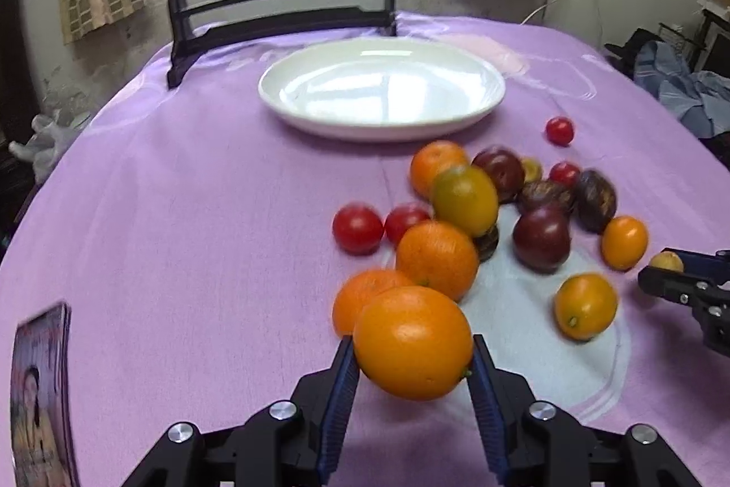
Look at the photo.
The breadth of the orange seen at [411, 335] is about 3.6cm.
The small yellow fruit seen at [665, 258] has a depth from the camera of 17.7cm.
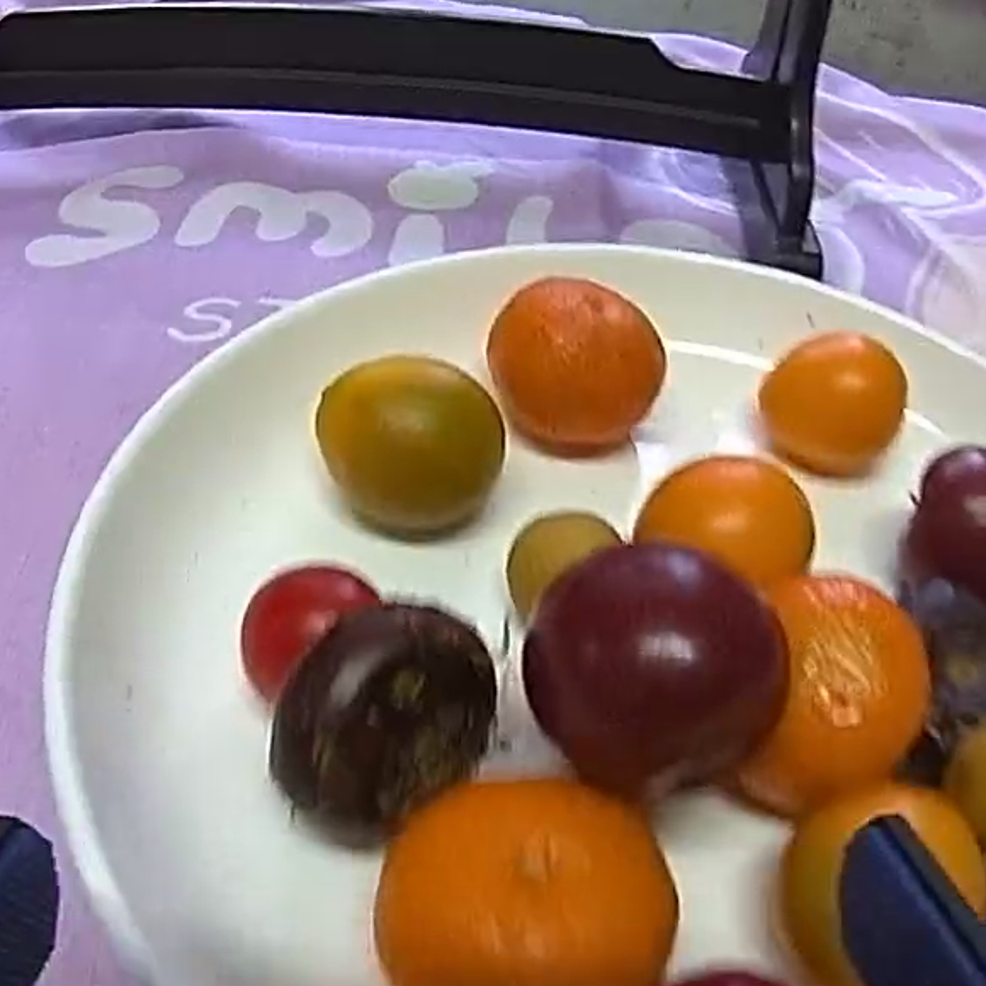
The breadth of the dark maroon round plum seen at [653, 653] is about 3.8cm.
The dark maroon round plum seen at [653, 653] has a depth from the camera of 14.8cm.
